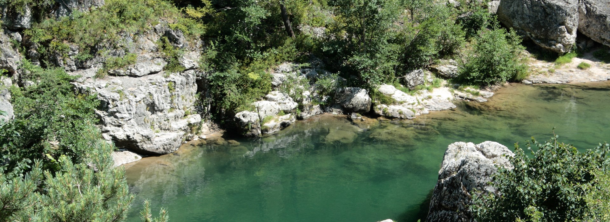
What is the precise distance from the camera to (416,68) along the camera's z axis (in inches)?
1094

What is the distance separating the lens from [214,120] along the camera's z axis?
75.3ft

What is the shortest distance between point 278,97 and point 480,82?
561 inches

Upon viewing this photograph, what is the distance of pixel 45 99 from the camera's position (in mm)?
15438

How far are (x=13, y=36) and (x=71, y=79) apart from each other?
3.46 m

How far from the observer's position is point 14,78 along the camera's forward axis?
723 inches

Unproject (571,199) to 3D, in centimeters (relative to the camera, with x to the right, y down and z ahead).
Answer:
(518, 171, 786)

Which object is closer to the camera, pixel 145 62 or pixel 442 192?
pixel 442 192

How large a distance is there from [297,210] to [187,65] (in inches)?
450

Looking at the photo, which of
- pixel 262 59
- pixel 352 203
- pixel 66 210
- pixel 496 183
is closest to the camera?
pixel 66 210

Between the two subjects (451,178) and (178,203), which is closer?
(451,178)

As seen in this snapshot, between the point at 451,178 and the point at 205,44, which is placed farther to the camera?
the point at 205,44

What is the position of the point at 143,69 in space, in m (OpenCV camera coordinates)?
(-8.32, -2.15, 20.84)

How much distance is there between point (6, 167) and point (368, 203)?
37.0 feet

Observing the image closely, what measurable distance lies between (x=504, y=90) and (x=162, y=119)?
2191 cm

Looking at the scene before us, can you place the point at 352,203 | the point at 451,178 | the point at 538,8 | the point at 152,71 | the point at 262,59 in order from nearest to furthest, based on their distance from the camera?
the point at 451,178
the point at 352,203
the point at 152,71
the point at 262,59
the point at 538,8

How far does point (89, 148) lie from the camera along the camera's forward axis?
14406 millimetres

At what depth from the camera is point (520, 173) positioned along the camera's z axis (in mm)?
9047

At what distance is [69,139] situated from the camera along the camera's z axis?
49.4 ft

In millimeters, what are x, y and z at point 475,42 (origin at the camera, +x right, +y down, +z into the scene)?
(12933, -5229, 30750)

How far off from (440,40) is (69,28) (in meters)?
23.7

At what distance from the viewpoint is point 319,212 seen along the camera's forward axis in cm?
1462

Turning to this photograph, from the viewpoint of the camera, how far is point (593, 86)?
27.5 metres
